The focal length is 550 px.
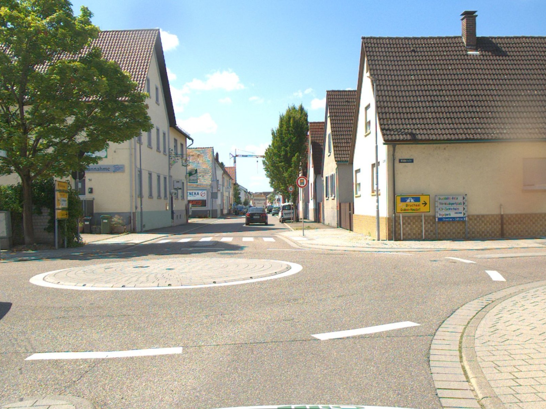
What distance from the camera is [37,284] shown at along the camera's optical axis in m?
11.0

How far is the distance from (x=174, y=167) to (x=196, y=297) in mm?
39627

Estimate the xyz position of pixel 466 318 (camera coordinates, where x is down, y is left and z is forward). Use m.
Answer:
(1.45, -2.57, 7.23)

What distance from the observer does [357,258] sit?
49.2 feet

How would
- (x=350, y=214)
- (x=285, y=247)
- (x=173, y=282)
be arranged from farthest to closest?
1. (x=350, y=214)
2. (x=285, y=247)
3. (x=173, y=282)

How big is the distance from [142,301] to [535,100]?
67.8ft

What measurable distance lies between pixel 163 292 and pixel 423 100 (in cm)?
1706

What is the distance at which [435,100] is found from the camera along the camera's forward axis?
2337 cm

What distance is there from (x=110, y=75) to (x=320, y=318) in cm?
1630

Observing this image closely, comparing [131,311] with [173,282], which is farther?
[173,282]

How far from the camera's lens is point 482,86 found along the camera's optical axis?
2372 centimetres

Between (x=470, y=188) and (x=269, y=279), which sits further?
(x=470, y=188)

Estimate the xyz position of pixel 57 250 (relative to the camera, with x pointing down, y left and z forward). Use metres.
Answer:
(1.67, 8.24, 21.37)

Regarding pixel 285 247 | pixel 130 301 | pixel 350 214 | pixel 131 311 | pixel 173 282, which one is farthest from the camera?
pixel 350 214

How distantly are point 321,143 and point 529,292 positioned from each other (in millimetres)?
42340

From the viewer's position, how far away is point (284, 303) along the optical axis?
8.44 m

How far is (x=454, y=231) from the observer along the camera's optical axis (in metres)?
21.9

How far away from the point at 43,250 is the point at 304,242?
1026cm

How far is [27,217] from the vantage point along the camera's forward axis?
21.3 meters

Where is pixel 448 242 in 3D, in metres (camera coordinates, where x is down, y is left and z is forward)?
(1.35, -6.59, 20.43)

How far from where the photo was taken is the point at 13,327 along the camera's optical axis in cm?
736

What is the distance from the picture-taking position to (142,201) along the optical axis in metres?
35.4
